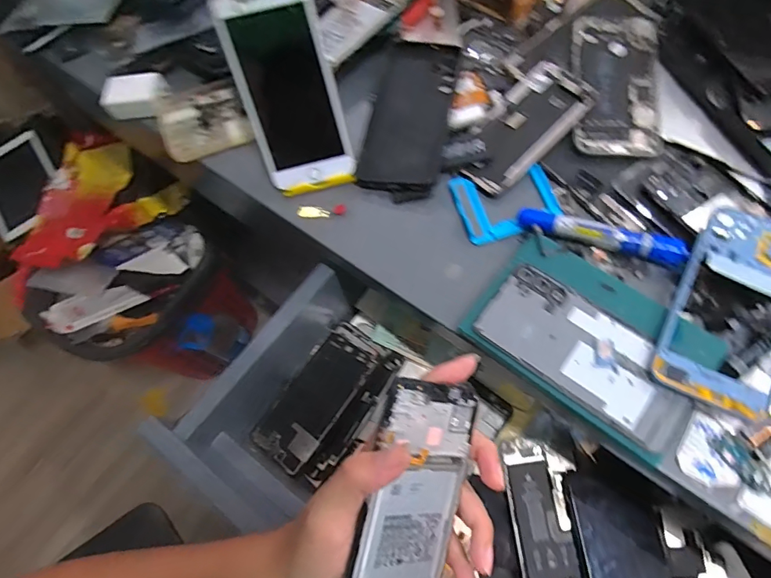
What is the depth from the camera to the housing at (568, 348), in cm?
33.7
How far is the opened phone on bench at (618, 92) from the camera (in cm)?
42.2
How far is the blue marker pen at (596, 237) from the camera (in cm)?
37.1
